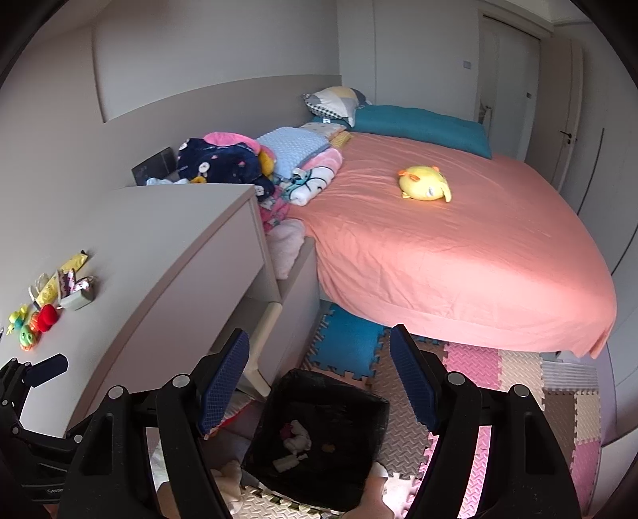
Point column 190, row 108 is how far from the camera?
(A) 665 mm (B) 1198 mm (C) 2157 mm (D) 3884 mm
A

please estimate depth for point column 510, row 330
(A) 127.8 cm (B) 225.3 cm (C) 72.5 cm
C

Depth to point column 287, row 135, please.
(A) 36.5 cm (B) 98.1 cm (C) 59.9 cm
B

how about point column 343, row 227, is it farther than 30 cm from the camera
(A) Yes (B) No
A

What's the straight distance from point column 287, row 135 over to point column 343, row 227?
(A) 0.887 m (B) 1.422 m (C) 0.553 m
C

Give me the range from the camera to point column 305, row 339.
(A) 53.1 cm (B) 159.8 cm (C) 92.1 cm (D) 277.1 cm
C

